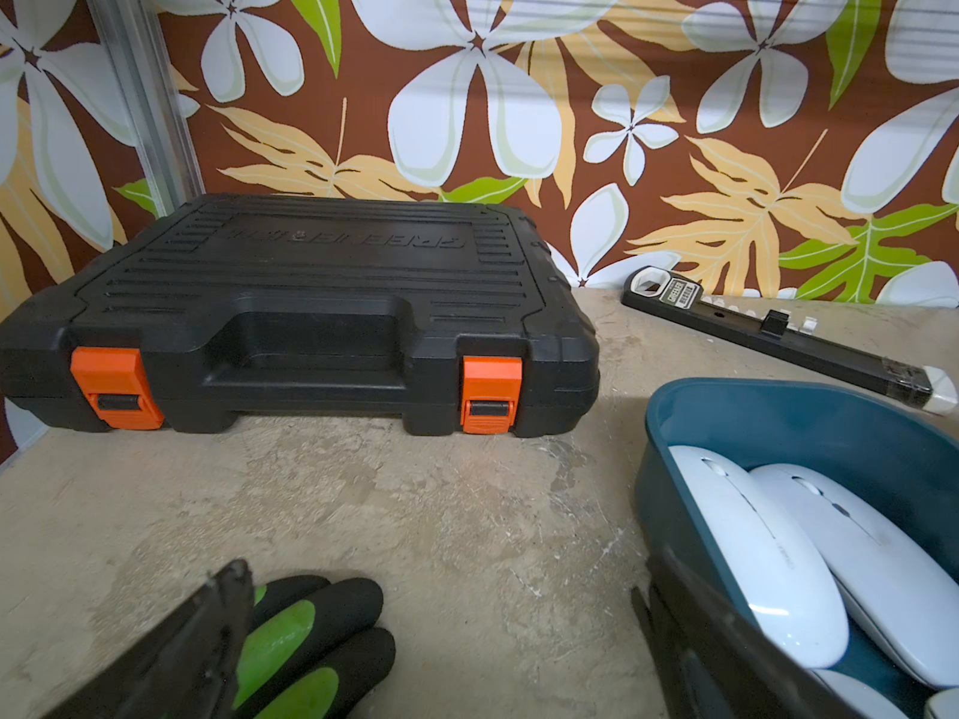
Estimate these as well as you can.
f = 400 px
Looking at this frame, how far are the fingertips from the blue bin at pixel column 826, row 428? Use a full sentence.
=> The distance separating the blue bin at pixel column 826, row 428 from the fingertips is 25.8 centimetres.
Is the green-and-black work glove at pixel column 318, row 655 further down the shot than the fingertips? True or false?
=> True.
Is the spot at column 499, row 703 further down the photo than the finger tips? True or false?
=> True.
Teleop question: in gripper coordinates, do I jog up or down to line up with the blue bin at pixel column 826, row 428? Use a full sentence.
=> For pointing at the blue bin at pixel column 826, row 428, the required vertical shift in the gripper frame is down.
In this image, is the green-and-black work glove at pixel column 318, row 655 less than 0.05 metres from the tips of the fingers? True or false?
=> False.
